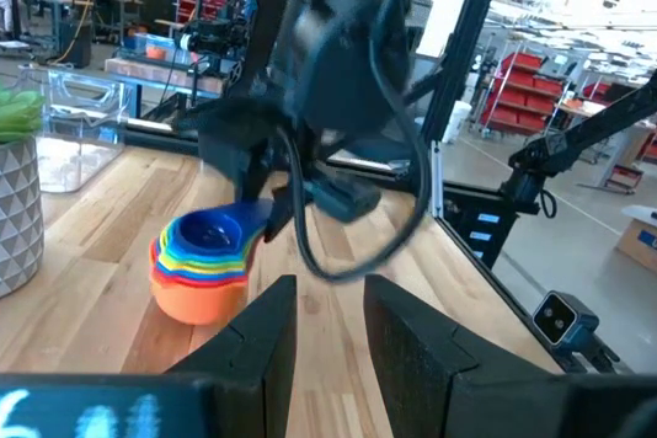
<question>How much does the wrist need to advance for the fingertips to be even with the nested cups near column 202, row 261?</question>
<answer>174 millimetres</answer>
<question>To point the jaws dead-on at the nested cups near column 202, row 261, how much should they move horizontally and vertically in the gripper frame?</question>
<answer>left by 83 millimetres, then down by 72 millimetres</answer>
